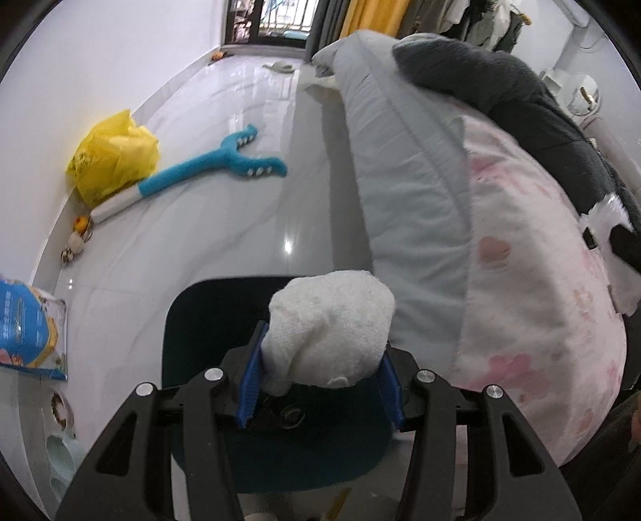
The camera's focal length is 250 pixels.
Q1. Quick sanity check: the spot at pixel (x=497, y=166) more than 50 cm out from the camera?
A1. No.

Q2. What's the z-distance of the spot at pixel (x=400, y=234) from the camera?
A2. Approx. 31.8 cm.

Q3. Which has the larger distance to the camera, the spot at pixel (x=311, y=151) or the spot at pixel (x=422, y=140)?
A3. The spot at pixel (x=311, y=151).

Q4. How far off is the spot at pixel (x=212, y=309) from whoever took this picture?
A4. Approx. 25.2 cm.

